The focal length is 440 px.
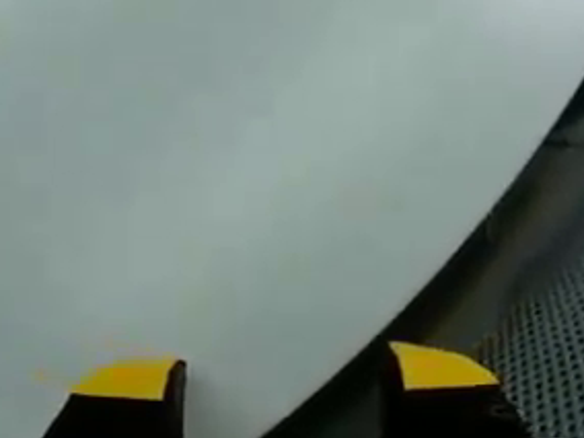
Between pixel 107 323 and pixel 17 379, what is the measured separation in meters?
0.045

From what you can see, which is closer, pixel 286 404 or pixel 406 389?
pixel 406 389

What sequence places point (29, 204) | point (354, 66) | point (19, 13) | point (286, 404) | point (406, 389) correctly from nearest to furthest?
point (406, 389)
point (286, 404)
point (29, 204)
point (354, 66)
point (19, 13)

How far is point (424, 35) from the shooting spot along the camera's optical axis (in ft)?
0.607

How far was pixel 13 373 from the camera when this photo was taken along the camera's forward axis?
5.11 inches

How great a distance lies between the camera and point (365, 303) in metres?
0.141

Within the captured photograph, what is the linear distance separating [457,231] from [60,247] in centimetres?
14.6

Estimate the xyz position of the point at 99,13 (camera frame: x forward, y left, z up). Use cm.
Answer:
(19.6, 10.3, 10.6)

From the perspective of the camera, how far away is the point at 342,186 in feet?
0.514

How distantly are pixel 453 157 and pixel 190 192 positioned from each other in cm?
10.1

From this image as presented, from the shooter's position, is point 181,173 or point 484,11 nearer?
point 181,173

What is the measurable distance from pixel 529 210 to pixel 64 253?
0.181 metres

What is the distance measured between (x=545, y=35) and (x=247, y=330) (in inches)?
7.98

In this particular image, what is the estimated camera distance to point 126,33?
0.189m

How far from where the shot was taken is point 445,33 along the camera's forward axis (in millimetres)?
186

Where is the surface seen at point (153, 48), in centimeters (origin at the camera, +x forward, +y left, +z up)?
(18.5, 6.5, 7.8)

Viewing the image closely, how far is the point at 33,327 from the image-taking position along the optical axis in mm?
137

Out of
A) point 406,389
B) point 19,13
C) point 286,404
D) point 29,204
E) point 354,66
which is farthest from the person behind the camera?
point 19,13

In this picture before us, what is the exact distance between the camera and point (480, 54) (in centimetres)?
18.1

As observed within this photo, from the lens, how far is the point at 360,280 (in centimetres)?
14.4

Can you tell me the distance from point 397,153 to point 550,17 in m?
0.137

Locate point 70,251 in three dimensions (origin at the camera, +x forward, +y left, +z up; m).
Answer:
(0.148, 0.082, -0.014)
